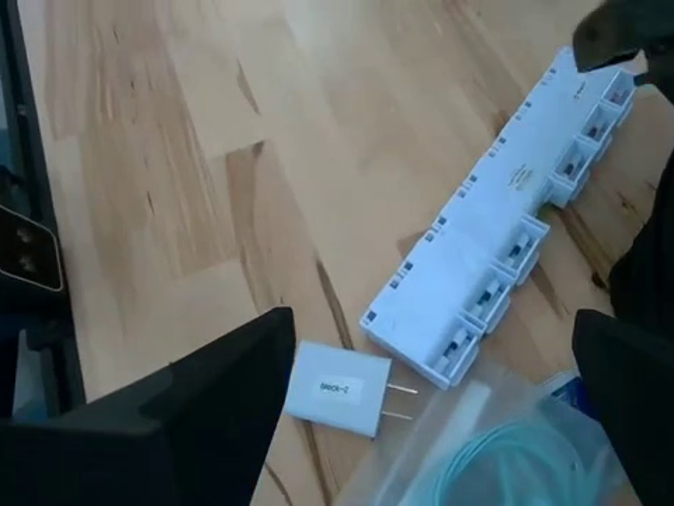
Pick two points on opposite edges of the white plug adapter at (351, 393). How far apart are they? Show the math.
Physical span ≈ 3.6 cm
Opposite edges: (343, 428), (361, 352)
Span in the image = sqrt((361 - 343)^2 + (428 - 352)^2) = 78 px
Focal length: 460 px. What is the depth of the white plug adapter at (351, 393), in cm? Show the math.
Distance = focal length * physical span / span in the image = 460 * 3.6 / 78 = 21.2 cm
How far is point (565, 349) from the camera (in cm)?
24.3
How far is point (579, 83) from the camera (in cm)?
27.4
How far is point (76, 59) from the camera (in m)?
0.325
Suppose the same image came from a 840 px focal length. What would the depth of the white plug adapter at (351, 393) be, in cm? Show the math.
Distance = focal length * physical span / span in the image = 840 * 3.6 / 78 = 38.8 cm
